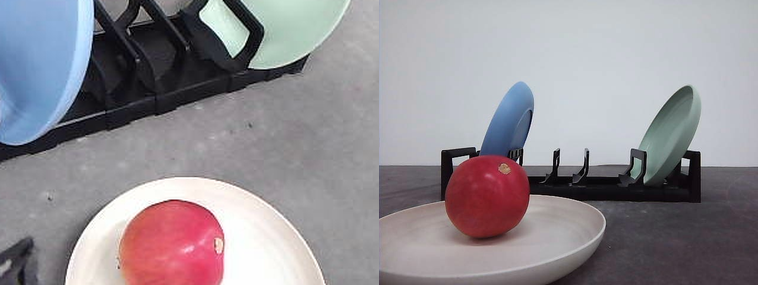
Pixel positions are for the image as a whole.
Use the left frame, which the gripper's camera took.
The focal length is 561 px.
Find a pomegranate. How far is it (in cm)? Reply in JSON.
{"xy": [170, 252], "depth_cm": 39.3}
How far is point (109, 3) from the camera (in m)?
0.664
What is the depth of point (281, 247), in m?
0.482
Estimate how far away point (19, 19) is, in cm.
49.7
